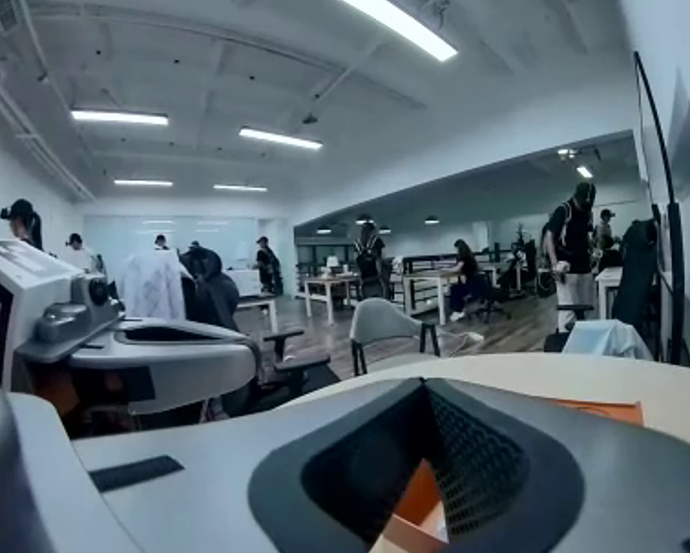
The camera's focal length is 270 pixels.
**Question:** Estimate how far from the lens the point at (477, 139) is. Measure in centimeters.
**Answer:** 282

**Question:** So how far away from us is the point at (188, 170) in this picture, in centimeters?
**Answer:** 568

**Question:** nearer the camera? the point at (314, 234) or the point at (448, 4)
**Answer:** point at (448, 4)

